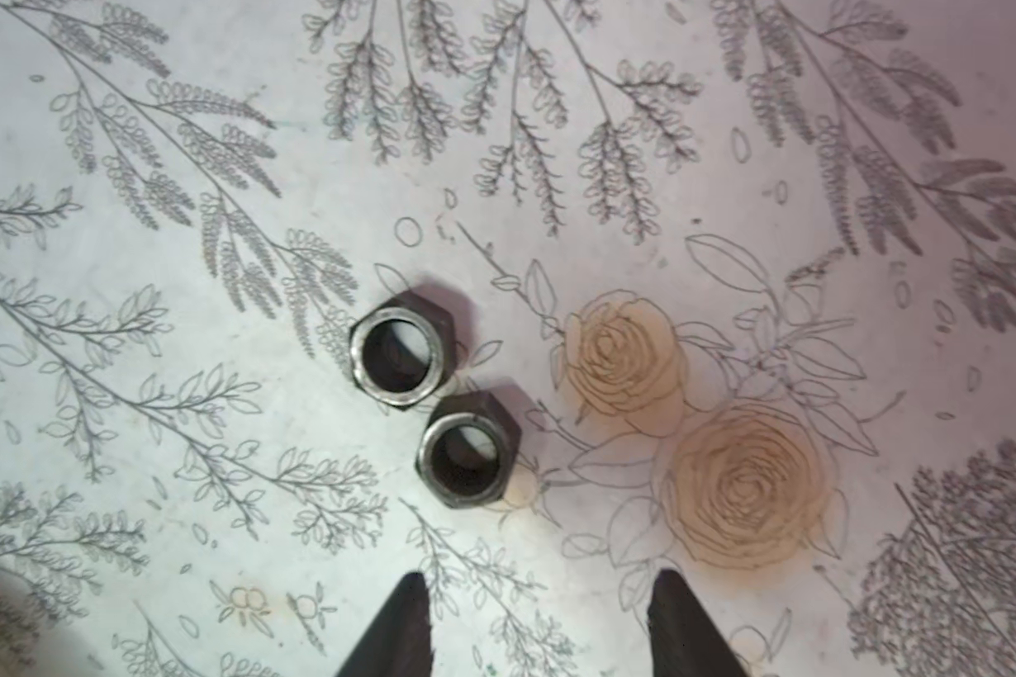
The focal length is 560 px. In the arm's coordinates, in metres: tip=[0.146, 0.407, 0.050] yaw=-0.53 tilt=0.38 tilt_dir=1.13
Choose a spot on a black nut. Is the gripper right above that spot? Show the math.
Black nut: pixel (470, 435)
Where the gripper would land: (540, 502)
Gap right in the image ≈ -0.016 m
Gap up in the image ≈ 0.016 m
Image right, in the arm's axes = (cos(yaw), sin(yaw)) = (cos(-0.53), sin(-0.53)) = (0.863, -0.506)
Image up, in the arm's axes = (-sin(yaw), cos(yaw)) = (0.506, 0.863)
Move = gap right * image right + gap up * image up = -0.016 * (0.863, -0.506) + 0.016 * (0.506, 0.863) = (-0.006, 0.022) m
Target = tip + move = (0.146, 0.407) + (-0.006, 0.022) = (0.140, 0.429) m
Distance to move = sqrt((-0.006)^2 + 0.022^2) = 0.023 m
Lined up (within 0.02 m)? 0.023 >= 0.02, so no
